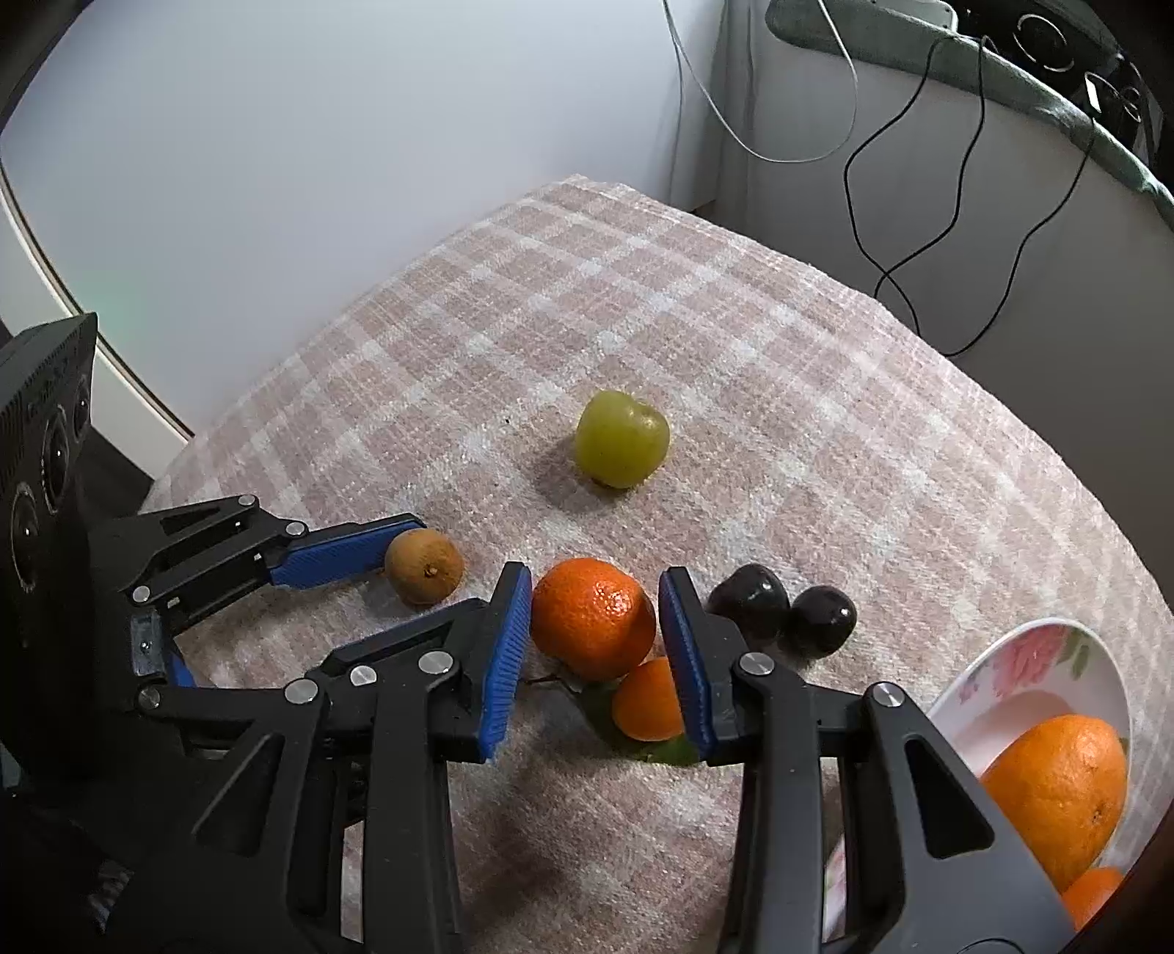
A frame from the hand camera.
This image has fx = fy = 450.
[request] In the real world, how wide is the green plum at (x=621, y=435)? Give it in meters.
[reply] 0.032
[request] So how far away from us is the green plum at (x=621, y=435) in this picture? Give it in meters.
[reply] 0.149
